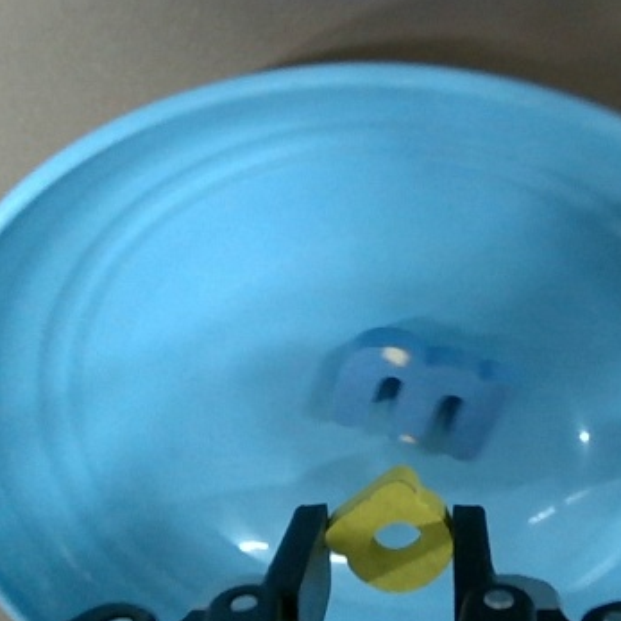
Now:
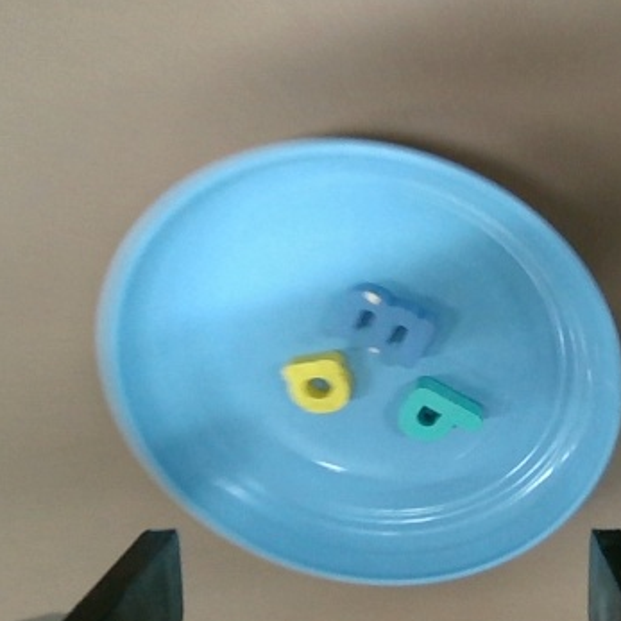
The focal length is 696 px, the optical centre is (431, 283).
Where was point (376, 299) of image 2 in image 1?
[403, 357]
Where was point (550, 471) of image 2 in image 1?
out of view
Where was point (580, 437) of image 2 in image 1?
out of view
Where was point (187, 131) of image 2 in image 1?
[9, 93]
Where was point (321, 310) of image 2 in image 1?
[305, 383]
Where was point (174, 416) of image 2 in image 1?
[85, 579]
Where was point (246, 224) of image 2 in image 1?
[143, 254]
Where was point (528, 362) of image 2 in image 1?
out of view
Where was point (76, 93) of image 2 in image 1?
out of view
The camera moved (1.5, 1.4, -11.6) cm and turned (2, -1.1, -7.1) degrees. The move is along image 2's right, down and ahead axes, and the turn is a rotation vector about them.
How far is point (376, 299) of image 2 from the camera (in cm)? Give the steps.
Match in image 1: (403, 357)
Lens distortion: small
Without the rotation = (403, 357) rotated by (-2, 1.1, 7.1) degrees = (406, 378)
Shift in y = 378 - 299 = 79 px
Pixels from centre = 378 - 283 = 95 px
Depth = (focal length × move down - pixels from centre × move ahead) / shift = (696 × 1.4 - 95 × (-11.6)) / 79 = (974.4 - (-1102)) / 79 = 2076.4 / 79 = 26.3 cm
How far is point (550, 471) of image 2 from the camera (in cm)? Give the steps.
Match in image 1: out of view, so can't triangulate
Depth by eye ≈ 28.1 cm
